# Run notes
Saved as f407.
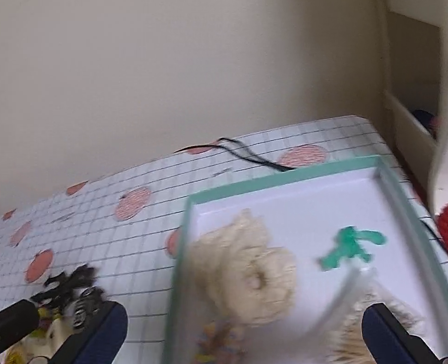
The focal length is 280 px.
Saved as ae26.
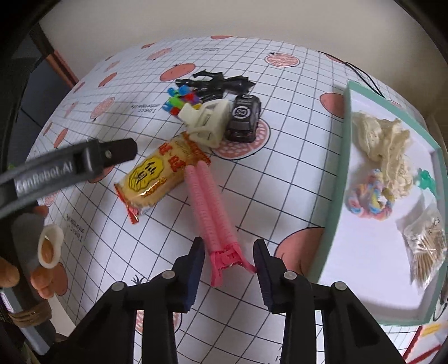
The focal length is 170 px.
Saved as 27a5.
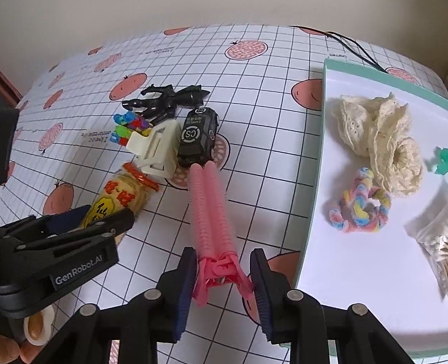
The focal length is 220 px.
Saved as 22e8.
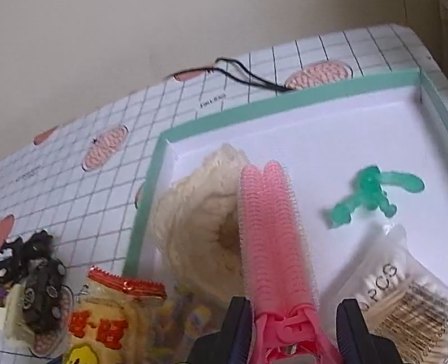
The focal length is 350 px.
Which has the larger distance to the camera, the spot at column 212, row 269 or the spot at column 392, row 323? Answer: It's the spot at column 212, row 269.
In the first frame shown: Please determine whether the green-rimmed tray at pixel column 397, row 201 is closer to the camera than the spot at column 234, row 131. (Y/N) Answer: Y
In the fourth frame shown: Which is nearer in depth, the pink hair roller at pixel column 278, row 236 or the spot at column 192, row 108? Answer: The pink hair roller at pixel column 278, row 236 sits closer.
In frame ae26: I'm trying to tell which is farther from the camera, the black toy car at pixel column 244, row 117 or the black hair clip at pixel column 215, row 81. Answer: The black hair clip, I'd say.
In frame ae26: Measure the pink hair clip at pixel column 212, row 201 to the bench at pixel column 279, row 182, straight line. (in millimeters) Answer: Estimated: 69 millimetres.
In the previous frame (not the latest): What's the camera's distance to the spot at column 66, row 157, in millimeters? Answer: It's 268 millimetres away.
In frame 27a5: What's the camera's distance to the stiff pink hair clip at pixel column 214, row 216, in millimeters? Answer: Maybe 133 millimetres.
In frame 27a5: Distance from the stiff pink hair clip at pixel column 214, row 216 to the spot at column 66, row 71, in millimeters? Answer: Approximately 690 millimetres.
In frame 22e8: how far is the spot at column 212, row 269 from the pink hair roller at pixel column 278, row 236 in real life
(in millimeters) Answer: approx 68 millimetres
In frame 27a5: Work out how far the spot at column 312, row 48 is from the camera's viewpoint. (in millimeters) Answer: Looks like 280 millimetres.
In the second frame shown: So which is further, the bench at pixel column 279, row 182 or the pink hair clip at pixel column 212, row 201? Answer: The bench is the farther one.
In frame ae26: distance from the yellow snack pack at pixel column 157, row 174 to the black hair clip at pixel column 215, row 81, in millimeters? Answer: Around 142 millimetres.
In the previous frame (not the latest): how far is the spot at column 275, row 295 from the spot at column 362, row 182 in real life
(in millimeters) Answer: They're about 114 millimetres apart.
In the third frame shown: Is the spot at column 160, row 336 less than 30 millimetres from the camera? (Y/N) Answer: N
